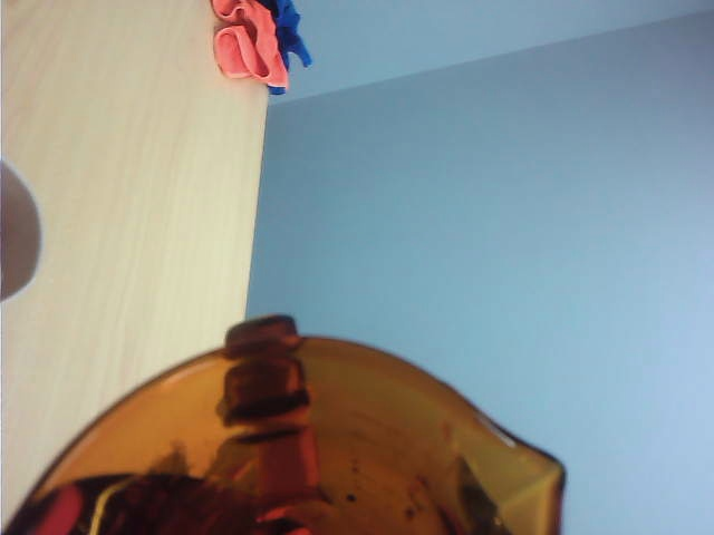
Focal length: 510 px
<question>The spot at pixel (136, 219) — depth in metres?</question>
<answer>0.46 metres</answer>
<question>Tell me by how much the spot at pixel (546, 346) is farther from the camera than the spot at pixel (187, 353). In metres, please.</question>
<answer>1.08 metres</answer>
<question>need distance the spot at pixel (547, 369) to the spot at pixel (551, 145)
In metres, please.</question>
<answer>0.87 metres</answer>
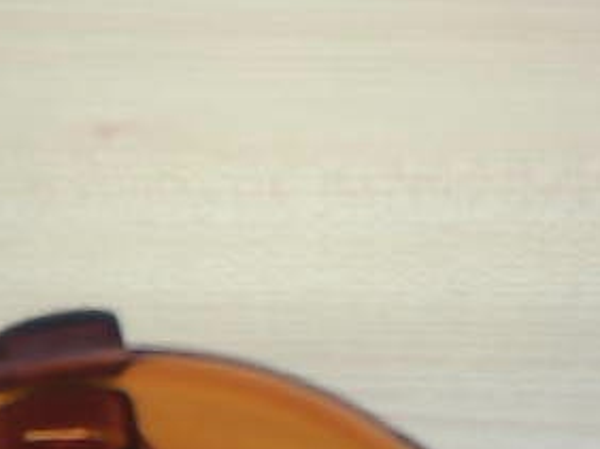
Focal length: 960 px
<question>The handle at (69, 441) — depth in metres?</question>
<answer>0.07 metres</answer>
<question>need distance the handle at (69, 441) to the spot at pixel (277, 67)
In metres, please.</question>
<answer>0.15 metres</answer>
